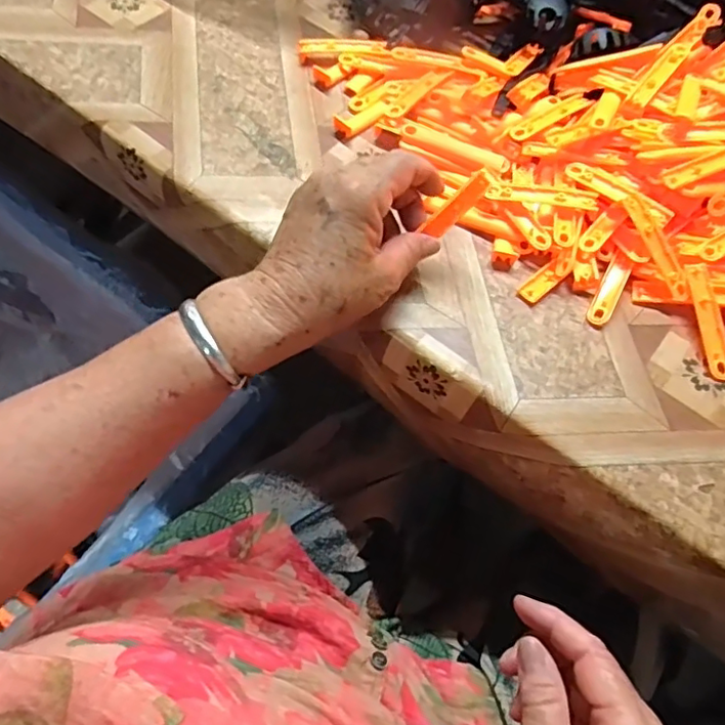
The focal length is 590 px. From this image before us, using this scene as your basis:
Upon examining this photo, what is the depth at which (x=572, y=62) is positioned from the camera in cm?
45.5

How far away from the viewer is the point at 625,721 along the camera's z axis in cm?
26.6

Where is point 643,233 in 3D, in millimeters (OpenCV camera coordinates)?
(184, -84, 388)

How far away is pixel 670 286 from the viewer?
389mm

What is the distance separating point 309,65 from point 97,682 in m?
0.444

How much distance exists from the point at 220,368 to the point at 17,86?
0.339 meters

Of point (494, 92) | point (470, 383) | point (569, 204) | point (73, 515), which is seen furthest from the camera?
point (494, 92)

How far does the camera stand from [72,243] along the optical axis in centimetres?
72.9

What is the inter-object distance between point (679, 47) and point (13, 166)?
103.2 cm

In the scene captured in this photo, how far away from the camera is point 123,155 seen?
0.430 meters

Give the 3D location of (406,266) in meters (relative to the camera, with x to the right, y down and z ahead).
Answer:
(0.025, -0.055, 0.340)

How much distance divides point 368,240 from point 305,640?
0.246 m

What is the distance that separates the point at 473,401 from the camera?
1.183 ft

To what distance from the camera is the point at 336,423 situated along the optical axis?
1.709 feet

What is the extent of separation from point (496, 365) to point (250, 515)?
0.226m

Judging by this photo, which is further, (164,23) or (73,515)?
(164,23)

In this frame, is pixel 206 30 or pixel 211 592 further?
pixel 206 30

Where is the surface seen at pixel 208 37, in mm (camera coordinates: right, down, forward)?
(-126, -265, 483)

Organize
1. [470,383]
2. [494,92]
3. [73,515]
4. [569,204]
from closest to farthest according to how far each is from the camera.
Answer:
[73,515] → [470,383] → [569,204] → [494,92]

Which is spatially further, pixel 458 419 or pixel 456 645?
pixel 456 645

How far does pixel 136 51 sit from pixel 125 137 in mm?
94

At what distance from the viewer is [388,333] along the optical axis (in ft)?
1.226

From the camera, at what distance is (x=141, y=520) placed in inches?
23.62
